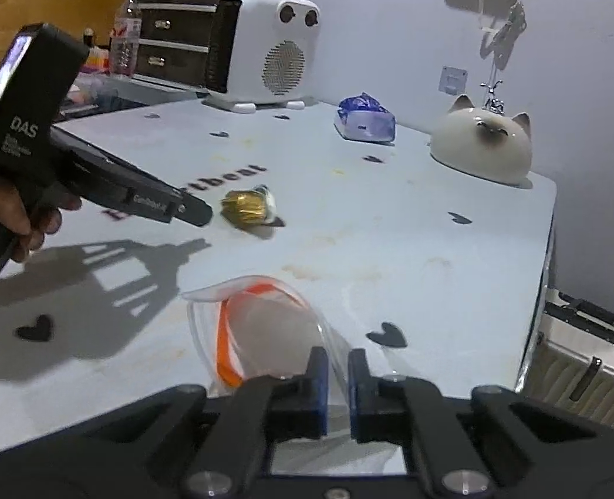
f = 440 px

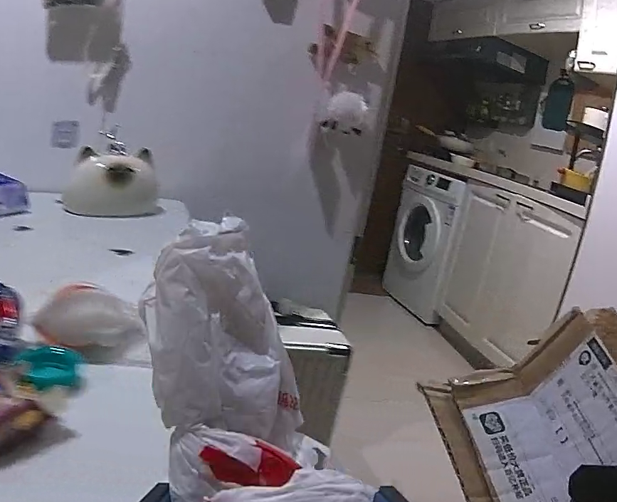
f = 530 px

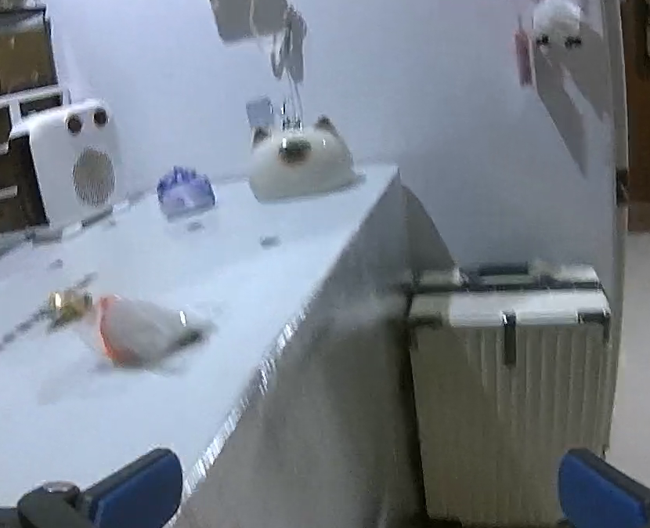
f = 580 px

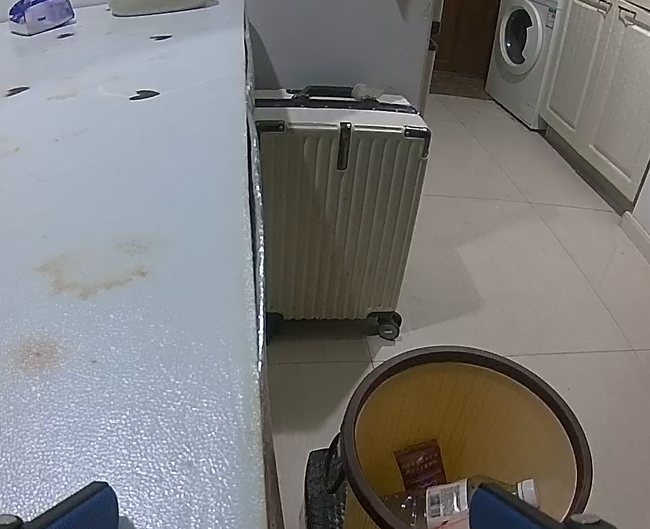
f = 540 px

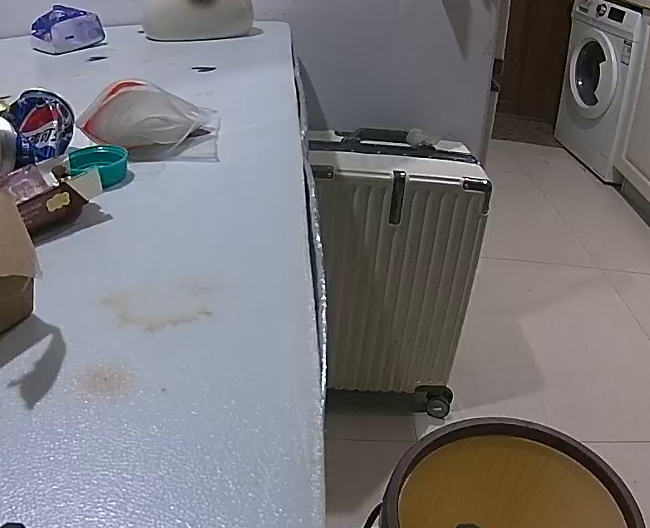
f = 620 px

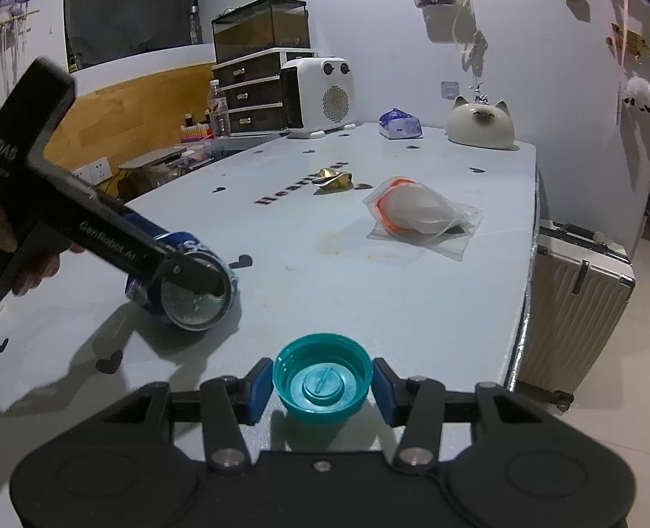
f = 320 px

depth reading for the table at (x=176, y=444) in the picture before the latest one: 219 mm
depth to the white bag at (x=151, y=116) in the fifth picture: 465 mm
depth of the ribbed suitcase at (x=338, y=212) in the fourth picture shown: 1078 mm
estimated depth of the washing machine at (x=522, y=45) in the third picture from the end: 2612 mm
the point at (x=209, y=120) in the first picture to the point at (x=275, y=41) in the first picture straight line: 209 mm
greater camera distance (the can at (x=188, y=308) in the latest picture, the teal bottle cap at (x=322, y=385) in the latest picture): the can
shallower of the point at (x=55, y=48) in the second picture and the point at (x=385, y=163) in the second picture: the point at (x=55, y=48) in the second picture
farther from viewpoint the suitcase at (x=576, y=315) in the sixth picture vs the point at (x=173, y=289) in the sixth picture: the suitcase at (x=576, y=315) in the sixth picture
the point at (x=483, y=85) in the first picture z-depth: 793 mm
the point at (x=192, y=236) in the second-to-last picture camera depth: 362 mm
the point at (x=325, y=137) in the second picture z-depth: 1168 mm
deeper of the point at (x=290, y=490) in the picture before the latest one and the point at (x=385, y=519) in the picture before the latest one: the point at (x=385, y=519) in the picture before the latest one
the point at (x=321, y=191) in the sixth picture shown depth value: 463 mm
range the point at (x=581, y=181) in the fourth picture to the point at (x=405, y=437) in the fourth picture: 2004 mm
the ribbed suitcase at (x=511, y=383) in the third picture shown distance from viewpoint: 931 mm
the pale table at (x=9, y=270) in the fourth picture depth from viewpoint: 237 mm
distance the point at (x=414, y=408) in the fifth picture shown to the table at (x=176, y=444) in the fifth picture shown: 1150 mm
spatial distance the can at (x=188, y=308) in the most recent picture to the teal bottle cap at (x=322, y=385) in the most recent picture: 111 mm
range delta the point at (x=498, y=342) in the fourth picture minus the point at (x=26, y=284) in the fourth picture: 1091 mm
